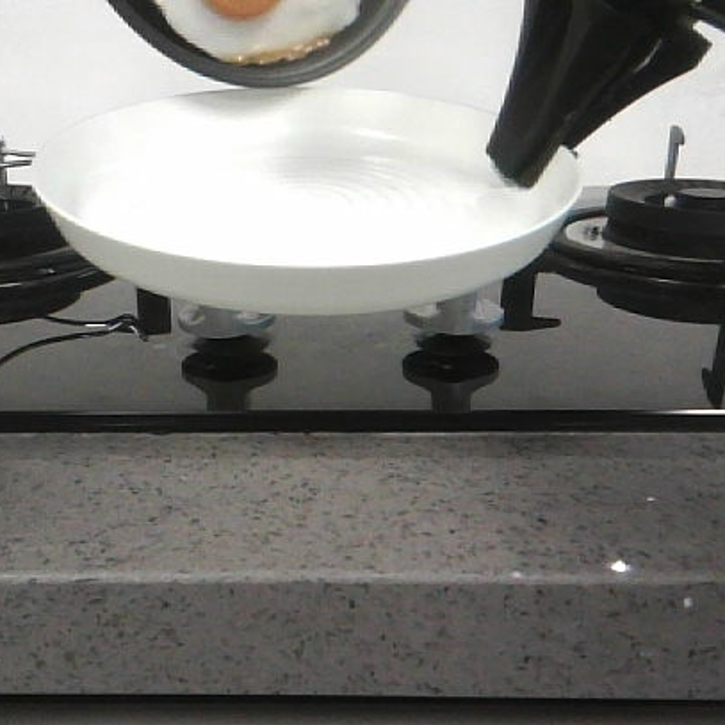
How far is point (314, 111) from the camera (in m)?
0.378
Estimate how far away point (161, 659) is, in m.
0.241
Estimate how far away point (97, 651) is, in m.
0.241
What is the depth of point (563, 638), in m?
0.237
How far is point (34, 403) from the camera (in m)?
0.863
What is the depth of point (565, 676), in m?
0.242
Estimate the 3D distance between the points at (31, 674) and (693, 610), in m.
0.181
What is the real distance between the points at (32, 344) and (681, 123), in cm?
62.2
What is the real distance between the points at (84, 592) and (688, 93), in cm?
72.3
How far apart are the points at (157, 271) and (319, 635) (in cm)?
10.8
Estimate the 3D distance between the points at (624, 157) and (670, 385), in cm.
22.4
